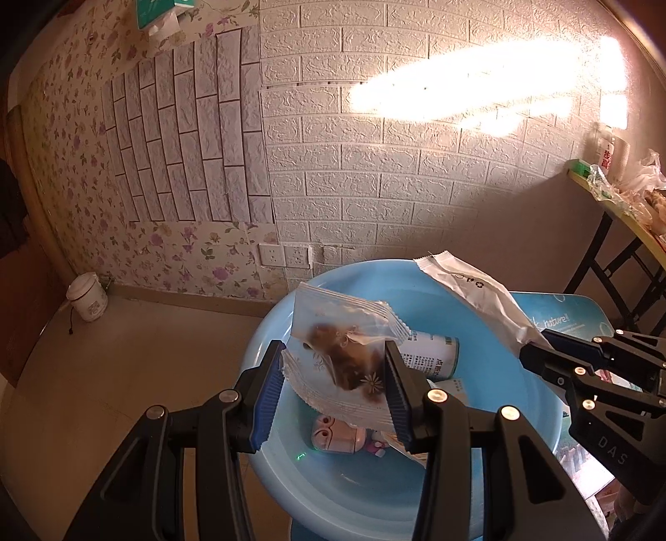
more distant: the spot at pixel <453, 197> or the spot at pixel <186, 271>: the spot at pixel <186, 271>
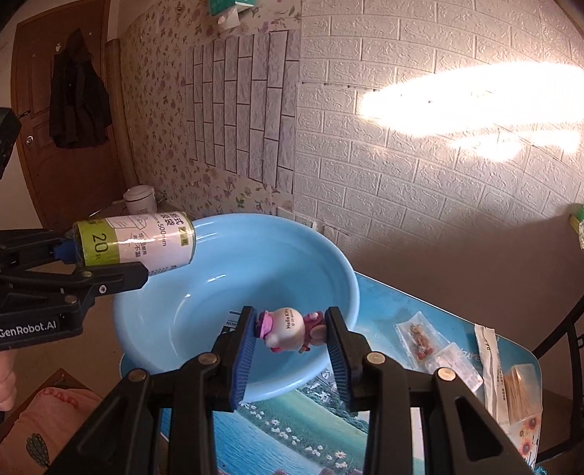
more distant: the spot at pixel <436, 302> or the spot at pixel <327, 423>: the spot at pixel <436, 302>
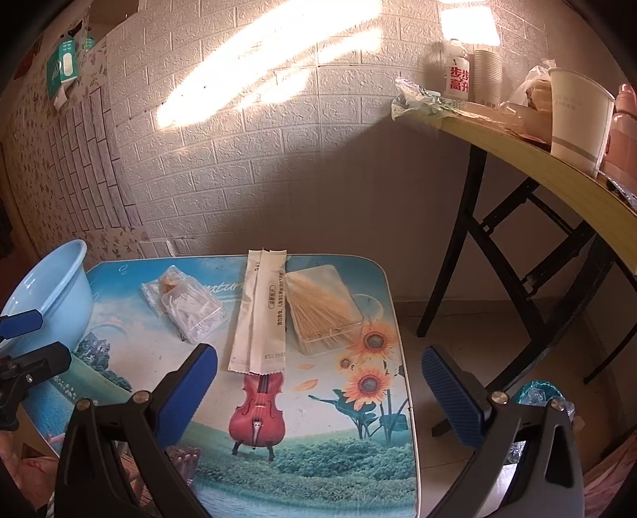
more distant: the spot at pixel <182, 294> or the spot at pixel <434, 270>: the spot at pixel <434, 270>
